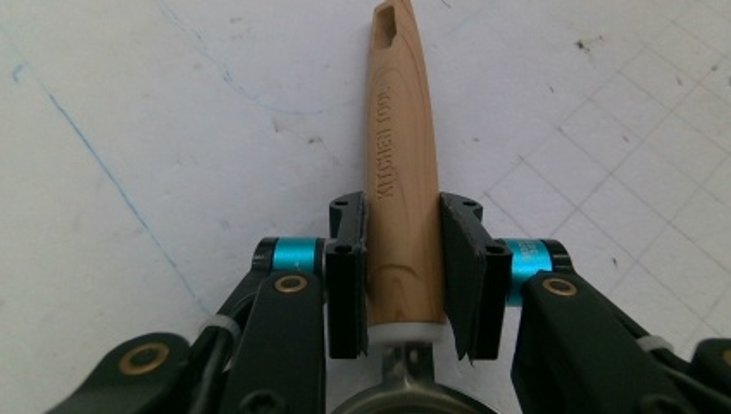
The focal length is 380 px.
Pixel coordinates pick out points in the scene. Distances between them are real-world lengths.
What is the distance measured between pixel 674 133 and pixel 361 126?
116 mm

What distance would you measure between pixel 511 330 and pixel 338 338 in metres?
0.047

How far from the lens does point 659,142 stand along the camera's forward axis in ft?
0.444

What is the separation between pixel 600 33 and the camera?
153 mm

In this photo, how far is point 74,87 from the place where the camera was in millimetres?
139

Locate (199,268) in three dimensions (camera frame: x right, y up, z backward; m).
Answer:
(-0.052, -0.019, -0.117)

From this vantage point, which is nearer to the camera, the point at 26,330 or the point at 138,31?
the point at 26,330

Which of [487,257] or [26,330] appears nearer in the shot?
[487,257]

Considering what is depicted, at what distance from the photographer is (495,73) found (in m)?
0.145

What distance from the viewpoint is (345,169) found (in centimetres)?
12.9

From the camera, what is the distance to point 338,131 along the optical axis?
134 mm

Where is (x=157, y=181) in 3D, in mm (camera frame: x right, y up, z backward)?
(-71, 8, -127)

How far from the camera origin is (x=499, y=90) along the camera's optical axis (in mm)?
142

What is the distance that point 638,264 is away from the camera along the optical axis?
0.392ft

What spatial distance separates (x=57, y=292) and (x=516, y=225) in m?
0.145

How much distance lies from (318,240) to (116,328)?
0.244ft

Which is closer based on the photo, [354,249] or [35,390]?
[354,249]

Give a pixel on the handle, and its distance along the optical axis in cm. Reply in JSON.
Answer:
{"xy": [399, 156], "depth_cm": 9.4}
